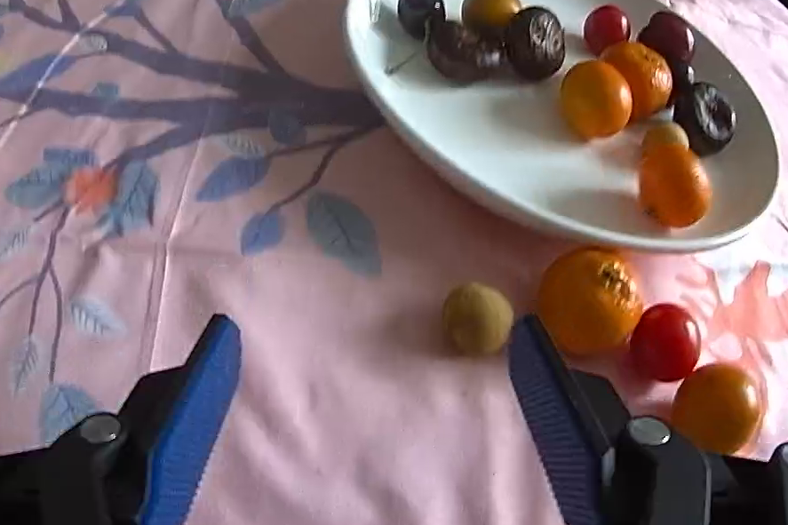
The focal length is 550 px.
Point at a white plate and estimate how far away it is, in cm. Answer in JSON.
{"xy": [497, 138], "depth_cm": 25.7}
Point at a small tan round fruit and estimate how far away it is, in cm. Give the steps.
Location: (478, 318)
Opposite edges: (478, 283), (478, 355)
Size in the image = 355 - 283 = 72 px
Physical size ~ 2.5 cm
Distance = focal length * physical size / size in the image = 550 * 2.5 / 72 = 19.1 cm
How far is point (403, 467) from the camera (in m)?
0.160
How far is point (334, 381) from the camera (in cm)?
17.7
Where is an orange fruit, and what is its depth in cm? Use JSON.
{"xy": [586, 302], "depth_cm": 17.6}
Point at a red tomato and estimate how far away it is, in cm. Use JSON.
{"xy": [665, 342], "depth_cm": 17.5}
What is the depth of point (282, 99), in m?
0.264
